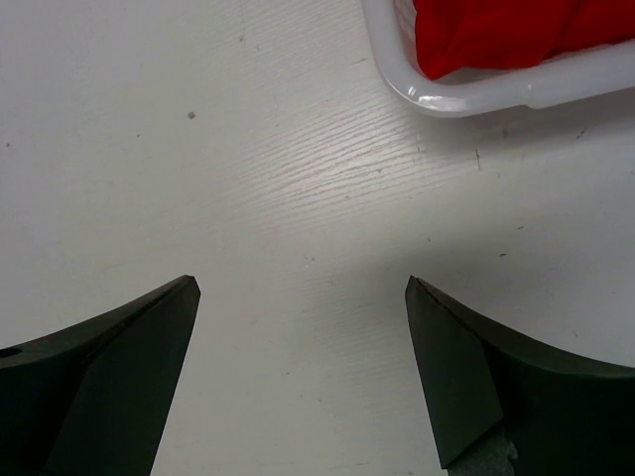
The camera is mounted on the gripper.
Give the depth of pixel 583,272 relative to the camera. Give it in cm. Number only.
26.2
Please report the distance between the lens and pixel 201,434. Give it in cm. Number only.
36.5
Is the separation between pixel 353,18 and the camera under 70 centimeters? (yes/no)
Yes
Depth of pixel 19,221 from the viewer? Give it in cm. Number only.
38.7
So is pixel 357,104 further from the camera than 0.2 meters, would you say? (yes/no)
Yes
